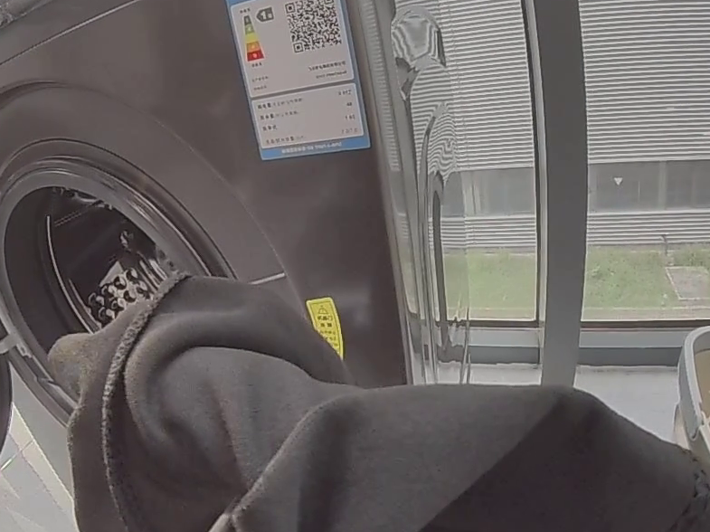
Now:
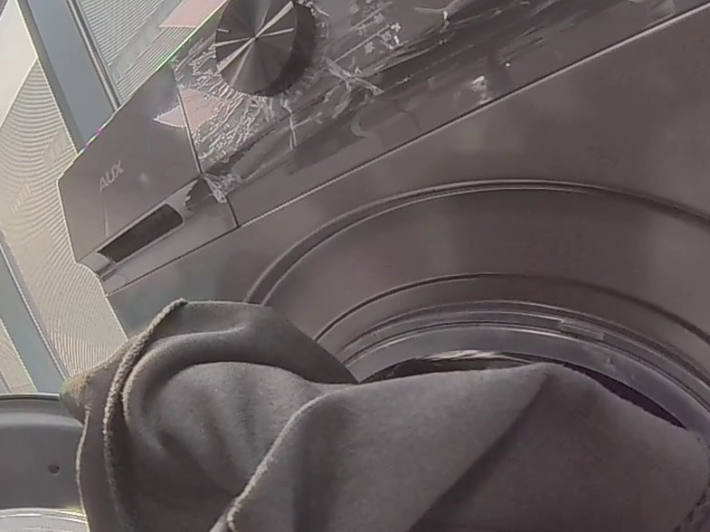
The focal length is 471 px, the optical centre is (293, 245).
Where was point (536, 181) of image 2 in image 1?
[83, 85]
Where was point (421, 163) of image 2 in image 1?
[34, 65]
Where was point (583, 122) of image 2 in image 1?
[102, 53]
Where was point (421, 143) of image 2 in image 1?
[34, 53]
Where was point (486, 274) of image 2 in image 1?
[72, 141]
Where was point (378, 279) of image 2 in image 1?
[24, 136]
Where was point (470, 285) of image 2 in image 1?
[66, 147]
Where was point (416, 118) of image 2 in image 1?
[31, 38]
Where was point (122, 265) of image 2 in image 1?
out of view
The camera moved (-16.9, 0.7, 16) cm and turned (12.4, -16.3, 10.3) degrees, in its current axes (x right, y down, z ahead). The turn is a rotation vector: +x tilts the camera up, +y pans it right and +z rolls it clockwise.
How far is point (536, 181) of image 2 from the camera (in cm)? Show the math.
Same point in image 1: (83, 85)
Lens distortion: too large to triangulate
Depth by eye ≈ 18.7 cm
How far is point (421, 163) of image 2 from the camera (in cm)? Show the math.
Same point in image 1: (34, 65)
Lens distortion: too large to triangulate
Depth by eye ≈ 21.3 cm
